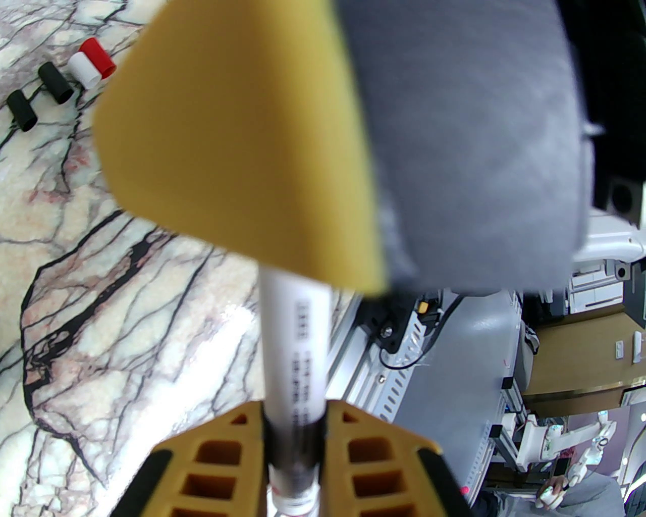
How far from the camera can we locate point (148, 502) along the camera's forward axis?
4.2 cm

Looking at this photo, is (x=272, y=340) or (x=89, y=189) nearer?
(x=272, y=340)

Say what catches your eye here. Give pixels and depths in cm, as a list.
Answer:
- smooth white marker barrel (295,328): 7.0 cm

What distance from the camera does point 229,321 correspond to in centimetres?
23.5

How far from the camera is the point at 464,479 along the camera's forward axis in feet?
1.368

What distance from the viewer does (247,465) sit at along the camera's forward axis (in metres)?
0.058

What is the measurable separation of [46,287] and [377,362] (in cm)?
30.2

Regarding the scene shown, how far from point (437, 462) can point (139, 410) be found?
18.8cm

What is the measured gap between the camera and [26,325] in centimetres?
14.5

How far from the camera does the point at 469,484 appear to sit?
0.425 metres

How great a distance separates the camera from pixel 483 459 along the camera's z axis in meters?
0.472

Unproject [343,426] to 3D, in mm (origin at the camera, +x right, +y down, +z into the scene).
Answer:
(12, 43, 72)

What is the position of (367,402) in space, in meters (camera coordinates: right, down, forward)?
(0.072, 0.152, 0.303)

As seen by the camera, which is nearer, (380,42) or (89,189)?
(380,42)

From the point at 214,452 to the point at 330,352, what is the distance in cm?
23.0

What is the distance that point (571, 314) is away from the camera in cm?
234.5

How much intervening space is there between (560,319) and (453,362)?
3.149 metres

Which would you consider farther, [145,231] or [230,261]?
[230,261]
